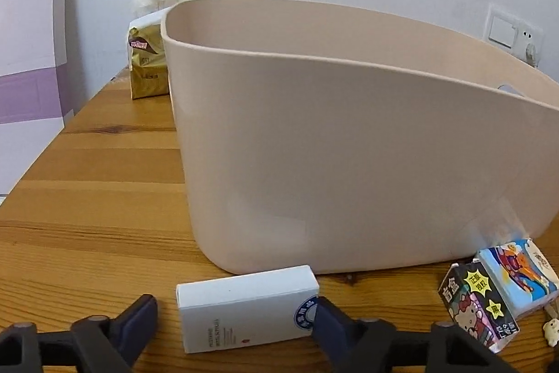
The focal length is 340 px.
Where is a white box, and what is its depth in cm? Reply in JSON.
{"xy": [243, 310], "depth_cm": 13.6}
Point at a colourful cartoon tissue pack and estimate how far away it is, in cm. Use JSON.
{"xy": [475, 304], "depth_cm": 14.0}
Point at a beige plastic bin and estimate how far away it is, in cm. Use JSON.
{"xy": [343, 138], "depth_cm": 11.1}
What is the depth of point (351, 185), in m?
0.13
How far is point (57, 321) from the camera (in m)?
0.16
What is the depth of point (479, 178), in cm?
12.6
